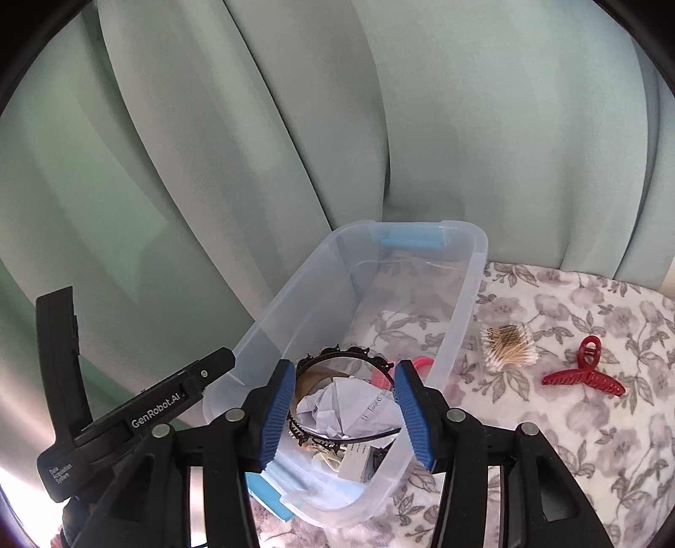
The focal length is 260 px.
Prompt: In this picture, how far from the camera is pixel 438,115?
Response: approximately 22.3 cm

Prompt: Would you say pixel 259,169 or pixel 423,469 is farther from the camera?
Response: pixel 259,169

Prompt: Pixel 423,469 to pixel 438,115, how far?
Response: approximately 40.5 cm

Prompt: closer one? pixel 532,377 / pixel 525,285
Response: pixel 532,377

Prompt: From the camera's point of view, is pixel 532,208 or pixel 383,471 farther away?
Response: pixel 532,208

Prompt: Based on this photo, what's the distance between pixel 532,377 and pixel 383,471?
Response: approximately 25.0 cm

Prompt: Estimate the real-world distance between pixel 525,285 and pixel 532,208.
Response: approximately 13.1 cm

